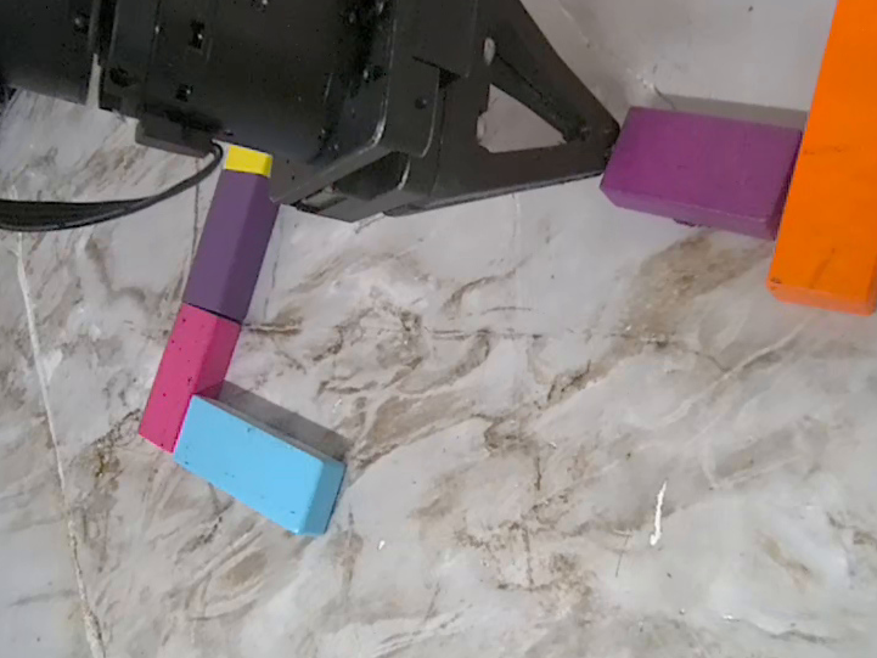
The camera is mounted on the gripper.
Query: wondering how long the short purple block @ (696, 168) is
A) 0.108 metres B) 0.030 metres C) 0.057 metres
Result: C
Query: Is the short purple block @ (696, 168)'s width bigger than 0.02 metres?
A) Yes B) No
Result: A
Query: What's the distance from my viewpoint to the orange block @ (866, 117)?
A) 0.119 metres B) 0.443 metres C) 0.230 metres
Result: C
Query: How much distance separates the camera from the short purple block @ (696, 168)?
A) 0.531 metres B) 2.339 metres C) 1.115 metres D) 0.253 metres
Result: D
